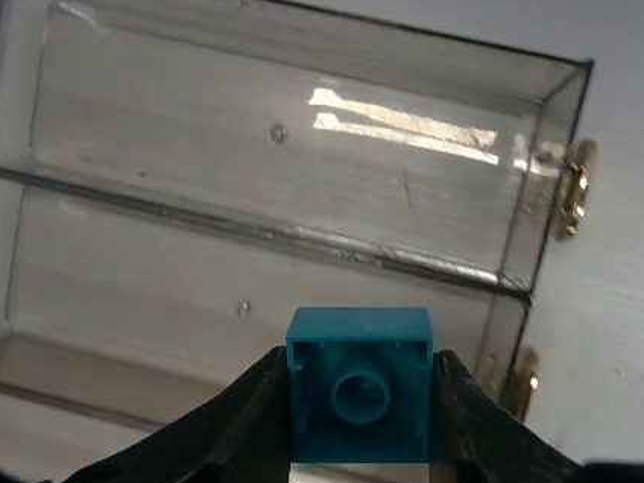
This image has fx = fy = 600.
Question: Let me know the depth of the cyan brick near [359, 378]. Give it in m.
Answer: 0.134

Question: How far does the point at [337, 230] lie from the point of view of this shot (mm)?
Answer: 265

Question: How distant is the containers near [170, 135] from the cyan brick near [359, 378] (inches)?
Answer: 7.0

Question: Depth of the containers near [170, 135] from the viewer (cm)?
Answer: 27.7

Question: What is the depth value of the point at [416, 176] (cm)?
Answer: 25.9

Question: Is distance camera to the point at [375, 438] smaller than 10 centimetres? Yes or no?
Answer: No

